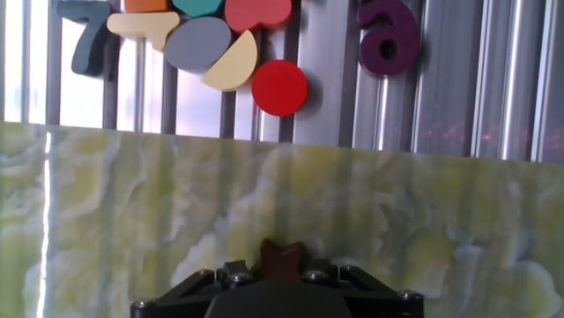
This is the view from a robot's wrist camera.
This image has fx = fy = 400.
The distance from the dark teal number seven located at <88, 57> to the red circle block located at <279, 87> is 124 mm.
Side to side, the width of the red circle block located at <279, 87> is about 34 mm.
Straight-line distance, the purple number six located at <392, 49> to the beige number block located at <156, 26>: 151 mm.
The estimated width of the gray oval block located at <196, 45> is 42 mm.
